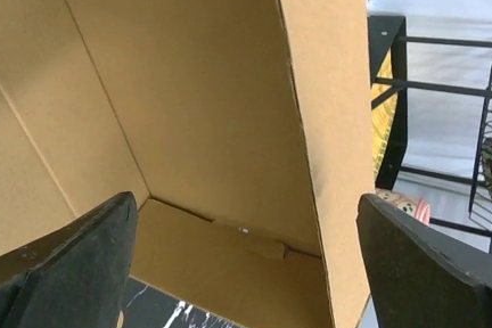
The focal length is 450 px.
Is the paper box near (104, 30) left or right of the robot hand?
left
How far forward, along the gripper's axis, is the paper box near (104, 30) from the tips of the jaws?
13.2 cm
